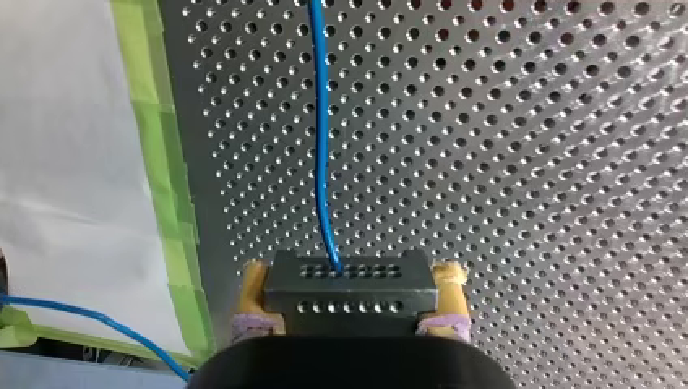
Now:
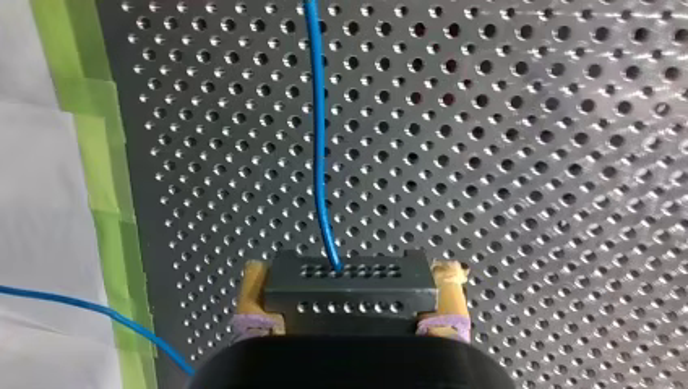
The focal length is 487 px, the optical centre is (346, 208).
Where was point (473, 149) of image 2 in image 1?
[504, 20]
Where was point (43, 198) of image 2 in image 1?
[86, 90]
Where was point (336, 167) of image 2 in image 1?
[369, 47]
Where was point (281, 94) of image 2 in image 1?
out of view
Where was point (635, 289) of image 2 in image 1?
[651, 156]
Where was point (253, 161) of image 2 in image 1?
[289, 43]
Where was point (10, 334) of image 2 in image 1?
[60, 228]
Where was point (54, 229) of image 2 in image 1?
[99, 121]
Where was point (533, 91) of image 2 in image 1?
out of view
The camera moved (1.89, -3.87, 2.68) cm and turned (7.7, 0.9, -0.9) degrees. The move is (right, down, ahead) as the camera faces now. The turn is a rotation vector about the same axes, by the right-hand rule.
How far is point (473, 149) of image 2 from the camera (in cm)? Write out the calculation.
In image 1: (504, 20)
Lens distortion: small
With the camera's turn undone = (504, 20) rotated by (-7.7, -0.9, 0.9) degrees = (492, 95)
Parallax in y = 95 − 149 = -54 px
Pixels from centre = 95 − 208 = -113 px
Depth = (focal length × move down − pixels from centre × move ahead) / parallax = (487 × (-3.87) − (-113) × 2.68) / (-54) = (-1884.69 − (-302.84)) / (-54) = -1581.85 / (-54) = 29.3 cm
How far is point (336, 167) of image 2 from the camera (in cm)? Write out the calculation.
In image 1: (369, 47)
Lens distortion: small
With the camera's turn undone = (369, 47) rotated by (-7.7, -0.9, 0.9) degrees = (363, 117)
Parallax in y = 117 − 167 = -50 px
Pixels from centre = 117 − 208 = -91 px
Depth = (focal length × move down − pixels from centre × move ahead) / parallax = (487 × (-3.87) − (-91) × 2.68) / (-50) = (-1884.69 − (-243.88)) / (-50) = -1640.81 / (-50) = 32.8 cm
